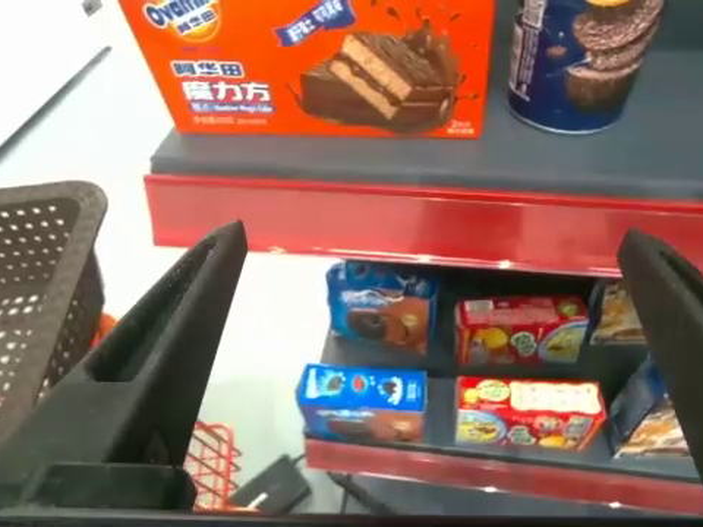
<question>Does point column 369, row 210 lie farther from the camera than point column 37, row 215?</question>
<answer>no</answer>
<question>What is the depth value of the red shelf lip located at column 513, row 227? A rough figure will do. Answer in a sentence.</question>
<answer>Its depth is about 23 centimetres.</answer>
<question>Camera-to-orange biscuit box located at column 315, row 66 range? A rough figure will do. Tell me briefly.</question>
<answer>24 centimetres.</answer>
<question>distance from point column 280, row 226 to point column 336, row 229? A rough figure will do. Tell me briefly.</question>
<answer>About 3 centimetres apart.</answer>
